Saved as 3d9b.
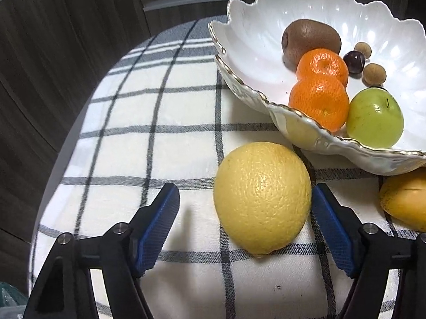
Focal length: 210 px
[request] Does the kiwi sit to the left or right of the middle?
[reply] right
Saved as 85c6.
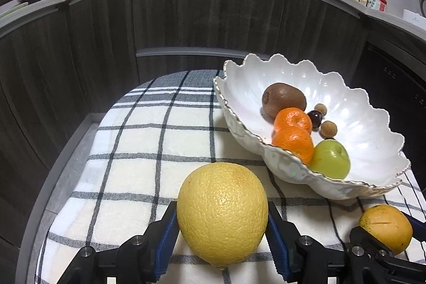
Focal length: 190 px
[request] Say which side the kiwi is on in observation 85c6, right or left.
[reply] right
